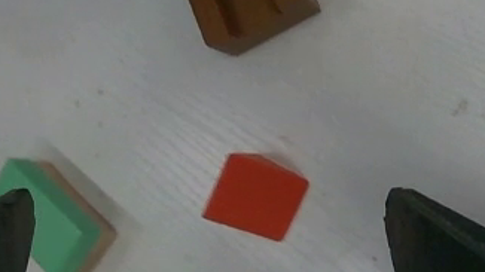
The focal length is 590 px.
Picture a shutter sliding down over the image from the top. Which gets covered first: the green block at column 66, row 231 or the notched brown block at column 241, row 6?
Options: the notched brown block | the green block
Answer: the notched brown block
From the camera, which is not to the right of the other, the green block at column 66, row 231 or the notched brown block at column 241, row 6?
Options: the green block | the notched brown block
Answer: the green block
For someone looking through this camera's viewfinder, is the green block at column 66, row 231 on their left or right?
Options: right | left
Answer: left
